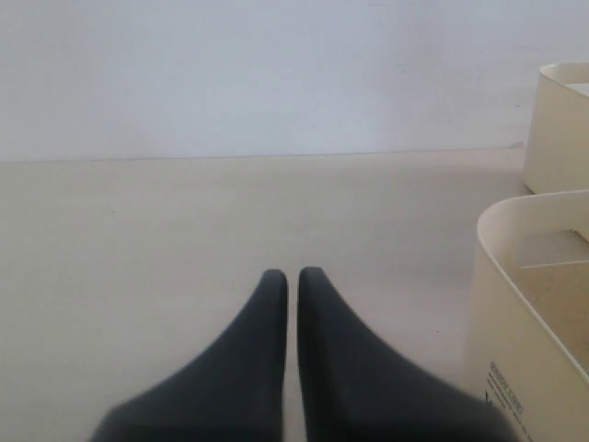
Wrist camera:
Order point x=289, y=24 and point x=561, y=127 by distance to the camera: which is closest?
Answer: It looks like point x=561, y=127 is nearer.
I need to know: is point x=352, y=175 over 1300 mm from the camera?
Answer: no
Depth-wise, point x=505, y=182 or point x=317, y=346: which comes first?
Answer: It looks like point x=317, y=346 is nearer.
